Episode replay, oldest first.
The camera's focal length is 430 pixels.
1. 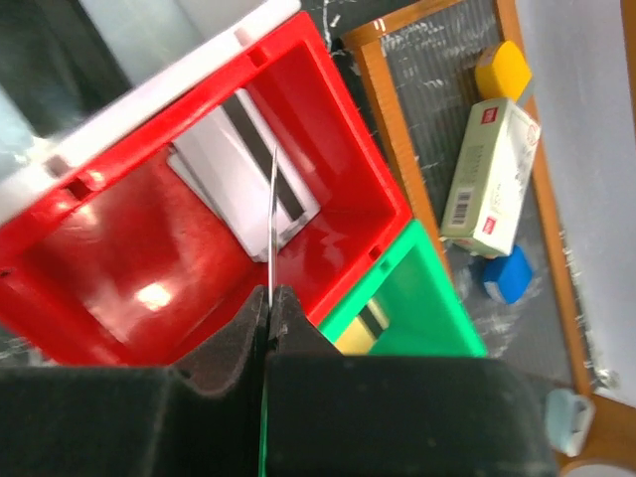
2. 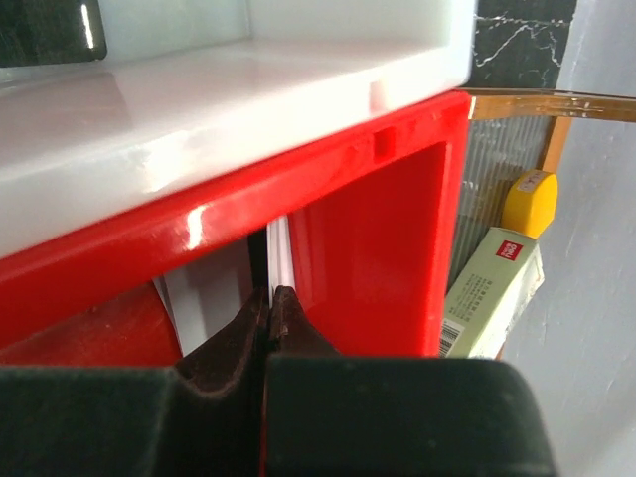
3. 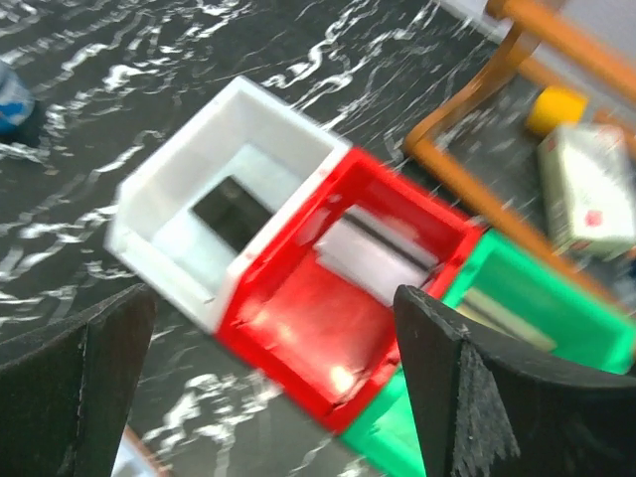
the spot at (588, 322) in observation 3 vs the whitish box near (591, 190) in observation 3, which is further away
The whitish box near (591, 190) in observation 3.
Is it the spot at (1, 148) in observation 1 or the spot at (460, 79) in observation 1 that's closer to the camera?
Going with the spot at (1, 148) in observation 1.
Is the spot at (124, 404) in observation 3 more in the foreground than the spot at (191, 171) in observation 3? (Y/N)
Y
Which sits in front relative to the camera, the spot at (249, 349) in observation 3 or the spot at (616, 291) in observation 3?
That's the spot at (249, 349) in observation 3.
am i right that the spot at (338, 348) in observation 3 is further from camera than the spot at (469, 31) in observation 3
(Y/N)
N
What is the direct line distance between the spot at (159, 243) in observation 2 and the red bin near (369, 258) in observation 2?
It's about 0.088 m.
